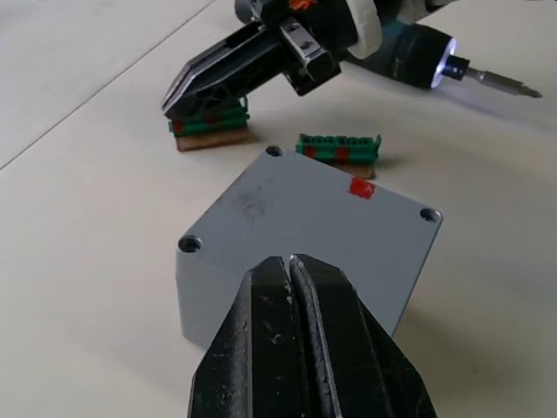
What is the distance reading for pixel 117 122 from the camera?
0.29 metres

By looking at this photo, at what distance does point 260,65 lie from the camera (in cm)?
26.5

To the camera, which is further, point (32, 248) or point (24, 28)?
point (24, 28)

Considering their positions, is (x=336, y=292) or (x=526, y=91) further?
(x=526, y=91)

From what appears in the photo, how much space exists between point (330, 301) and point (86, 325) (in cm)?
15.5

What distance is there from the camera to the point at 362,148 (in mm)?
281

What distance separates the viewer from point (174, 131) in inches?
10.90

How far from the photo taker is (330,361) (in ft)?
0.20

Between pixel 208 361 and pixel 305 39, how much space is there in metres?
0.21

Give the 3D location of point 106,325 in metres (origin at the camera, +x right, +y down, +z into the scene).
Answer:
(-0.074, 0.049, 0.197)

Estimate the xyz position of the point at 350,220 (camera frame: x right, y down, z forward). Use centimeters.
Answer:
(2.7, 0.4, 18.2)

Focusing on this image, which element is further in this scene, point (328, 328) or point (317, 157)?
point (317, 157)

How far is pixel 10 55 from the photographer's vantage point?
32.9 centimetres

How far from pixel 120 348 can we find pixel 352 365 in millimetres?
153

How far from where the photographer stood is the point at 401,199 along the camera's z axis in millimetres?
193

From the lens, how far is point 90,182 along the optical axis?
255 millimetres

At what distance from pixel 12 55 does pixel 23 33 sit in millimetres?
32

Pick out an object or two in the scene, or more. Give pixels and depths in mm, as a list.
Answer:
- electric screwdriver (424,60): 344 mm
- green connector (210,125): 282 mm
- flat lid (319,207): 185 mm
